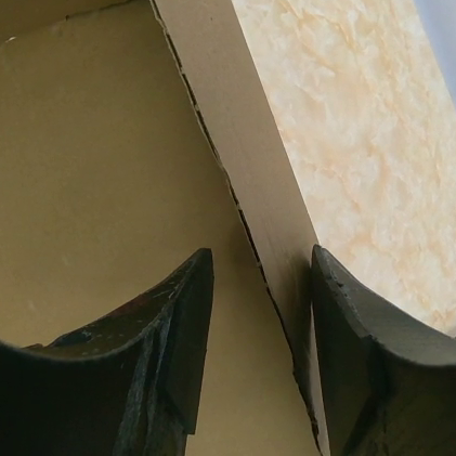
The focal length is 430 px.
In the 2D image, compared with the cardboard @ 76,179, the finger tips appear lower.
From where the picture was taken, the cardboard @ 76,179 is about 18.3cm away.
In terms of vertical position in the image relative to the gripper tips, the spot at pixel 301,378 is further down.
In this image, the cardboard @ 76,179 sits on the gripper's left.
